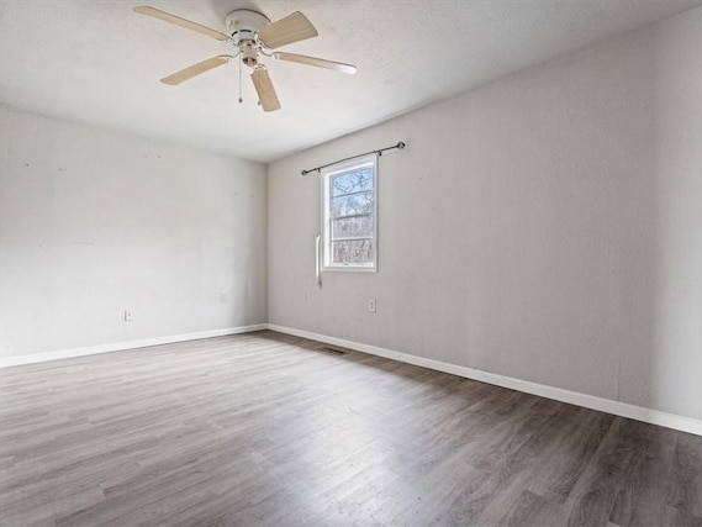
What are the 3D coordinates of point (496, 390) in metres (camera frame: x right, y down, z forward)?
(1.13, 0.98, 2.78)

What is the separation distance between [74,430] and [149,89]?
8.76 ft

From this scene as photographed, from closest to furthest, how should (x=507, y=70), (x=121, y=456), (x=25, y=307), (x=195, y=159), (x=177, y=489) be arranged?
(x=177, y=489) < (x=121, y=456) < (x=507, y=70) < (x=25, y=307) < (x=195, y=159)

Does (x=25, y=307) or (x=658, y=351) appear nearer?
(x=658, y=351)

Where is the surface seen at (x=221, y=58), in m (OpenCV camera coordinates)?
(-0.80, -1.27, 2.24)

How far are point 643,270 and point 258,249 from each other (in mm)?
4498

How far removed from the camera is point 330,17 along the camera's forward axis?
2184 millimetres

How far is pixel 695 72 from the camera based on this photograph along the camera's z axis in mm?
2085

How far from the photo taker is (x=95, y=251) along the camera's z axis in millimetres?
3982

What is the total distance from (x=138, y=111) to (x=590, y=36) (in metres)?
3.85

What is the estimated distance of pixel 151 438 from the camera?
202 centimetres

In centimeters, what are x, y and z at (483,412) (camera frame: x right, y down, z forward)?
(87, 98, 236)

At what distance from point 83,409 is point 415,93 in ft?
11.5

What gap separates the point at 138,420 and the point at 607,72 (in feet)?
12.4

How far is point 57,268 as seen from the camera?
3.76 meters

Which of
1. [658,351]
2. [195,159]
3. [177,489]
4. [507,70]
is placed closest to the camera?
[177,489]

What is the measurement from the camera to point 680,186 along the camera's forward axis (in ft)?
6.95

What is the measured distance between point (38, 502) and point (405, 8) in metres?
3.00

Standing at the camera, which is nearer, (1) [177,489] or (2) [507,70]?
(1) [177,489]

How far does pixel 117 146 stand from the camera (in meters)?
4.11

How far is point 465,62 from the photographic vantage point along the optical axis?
266cm

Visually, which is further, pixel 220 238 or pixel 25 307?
pixel 220 238

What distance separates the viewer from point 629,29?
226 cm
